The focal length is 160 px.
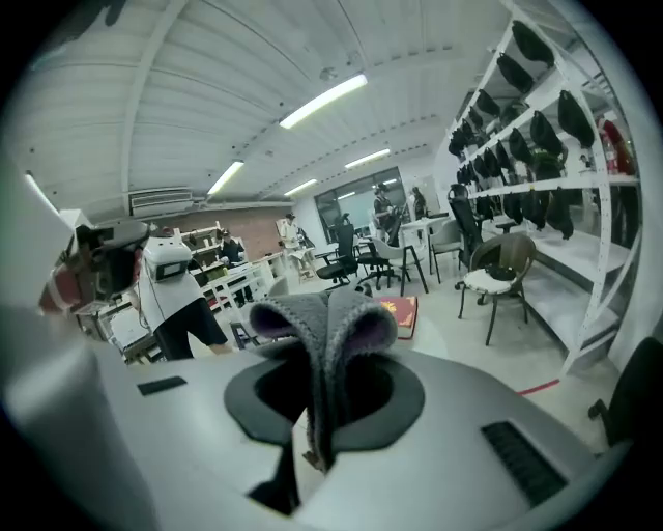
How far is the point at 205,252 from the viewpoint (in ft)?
10.034

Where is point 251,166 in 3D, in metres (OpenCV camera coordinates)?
(-1.797, -2.111, 3.009)

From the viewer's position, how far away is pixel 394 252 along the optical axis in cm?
163.9

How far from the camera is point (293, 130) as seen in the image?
226.0 centimetres

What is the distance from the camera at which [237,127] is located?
1.689m

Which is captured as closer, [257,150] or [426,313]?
[426,313]

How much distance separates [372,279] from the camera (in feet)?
8.592

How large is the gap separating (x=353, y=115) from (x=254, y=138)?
1795 mm

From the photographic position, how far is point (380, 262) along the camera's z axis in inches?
83.66

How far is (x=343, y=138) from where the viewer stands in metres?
2.941

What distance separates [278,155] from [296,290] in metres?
2.970

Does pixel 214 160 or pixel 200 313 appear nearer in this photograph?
pixel 200 313

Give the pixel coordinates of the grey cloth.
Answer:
(323, 326)

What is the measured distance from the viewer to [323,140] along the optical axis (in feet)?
9.445

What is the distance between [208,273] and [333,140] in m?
4.015

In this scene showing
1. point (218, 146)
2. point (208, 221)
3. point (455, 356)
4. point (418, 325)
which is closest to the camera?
point (418, 325)

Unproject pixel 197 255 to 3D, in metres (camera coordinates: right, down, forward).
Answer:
(-2.971, -0.086, 2.860)

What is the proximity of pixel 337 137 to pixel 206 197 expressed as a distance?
3474 mm
